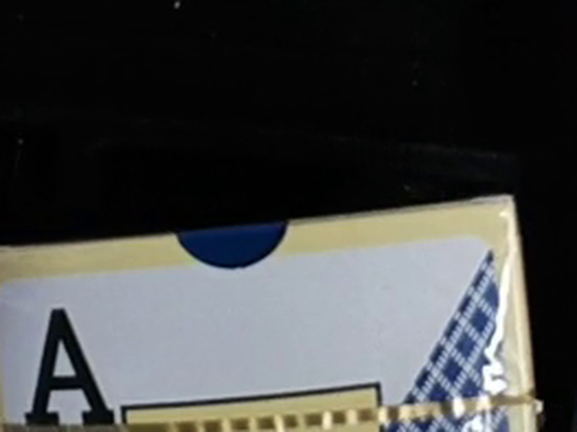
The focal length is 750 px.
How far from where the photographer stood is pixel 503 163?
112 millimetres

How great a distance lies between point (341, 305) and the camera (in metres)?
0.084

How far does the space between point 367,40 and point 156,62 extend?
35 mm

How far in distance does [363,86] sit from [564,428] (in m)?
0.060

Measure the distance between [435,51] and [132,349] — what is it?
0.065m

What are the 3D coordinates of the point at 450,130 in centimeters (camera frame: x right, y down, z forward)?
(2.5, -1.3, 11.3)

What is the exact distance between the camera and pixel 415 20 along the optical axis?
11.4 cm

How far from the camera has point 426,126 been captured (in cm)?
11.3

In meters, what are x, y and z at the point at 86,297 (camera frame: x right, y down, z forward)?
(-0.023, 0.009, 0.083)

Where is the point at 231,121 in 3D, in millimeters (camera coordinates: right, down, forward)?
(-9, -15, 117)

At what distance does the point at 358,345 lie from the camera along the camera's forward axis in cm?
8.3

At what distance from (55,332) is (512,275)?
0.175ft

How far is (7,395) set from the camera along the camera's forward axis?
0.082m

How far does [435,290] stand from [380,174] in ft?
0.110

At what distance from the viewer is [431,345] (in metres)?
0.084

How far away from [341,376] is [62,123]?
6.4 cm

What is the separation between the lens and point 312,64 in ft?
0.380

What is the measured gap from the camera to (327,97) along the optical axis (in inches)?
4.54
